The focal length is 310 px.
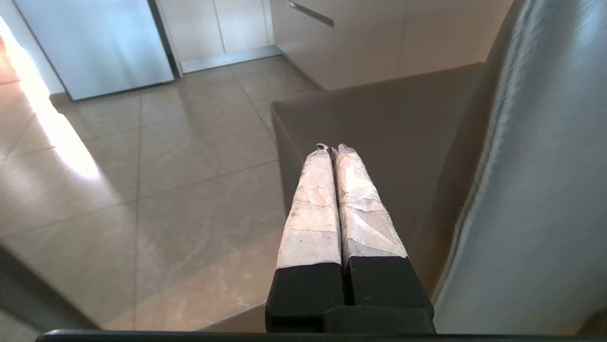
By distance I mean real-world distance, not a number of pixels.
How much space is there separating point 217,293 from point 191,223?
0.289 metres

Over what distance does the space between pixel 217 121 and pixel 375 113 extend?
1253 millimetres

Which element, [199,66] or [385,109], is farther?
[199,66]

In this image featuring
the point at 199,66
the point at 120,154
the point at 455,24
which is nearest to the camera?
the point at 455,24

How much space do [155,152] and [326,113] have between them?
116.4 centimetres

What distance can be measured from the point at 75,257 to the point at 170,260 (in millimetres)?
313

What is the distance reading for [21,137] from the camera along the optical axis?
154.7 centimetres

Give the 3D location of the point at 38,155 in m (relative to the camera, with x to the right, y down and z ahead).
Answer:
(-1.231, -0.093, 1.414)

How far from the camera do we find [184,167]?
1277 mm

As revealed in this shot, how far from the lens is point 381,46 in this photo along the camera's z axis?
1.002m

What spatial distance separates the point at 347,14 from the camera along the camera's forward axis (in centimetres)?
114.2

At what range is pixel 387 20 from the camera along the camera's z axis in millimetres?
933

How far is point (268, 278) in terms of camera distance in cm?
85.7

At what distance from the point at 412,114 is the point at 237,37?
1.877 m

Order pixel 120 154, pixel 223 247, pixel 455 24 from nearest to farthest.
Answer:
pixel 455 24, pixel 223 247, pixel 120 154

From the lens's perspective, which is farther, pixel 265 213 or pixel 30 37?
pixel 30 37

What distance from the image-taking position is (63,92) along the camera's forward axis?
1852 mm

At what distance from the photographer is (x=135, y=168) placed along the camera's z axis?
1.291 m

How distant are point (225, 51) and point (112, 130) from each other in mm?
893

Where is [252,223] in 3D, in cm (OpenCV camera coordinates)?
(-17.2, 15.6, 102.0)

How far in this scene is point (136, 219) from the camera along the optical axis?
1.066m

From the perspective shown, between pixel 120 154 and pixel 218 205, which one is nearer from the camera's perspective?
pixel 218 205

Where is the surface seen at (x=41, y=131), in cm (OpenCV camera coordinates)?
(-135.8, -22.6, 157.9)
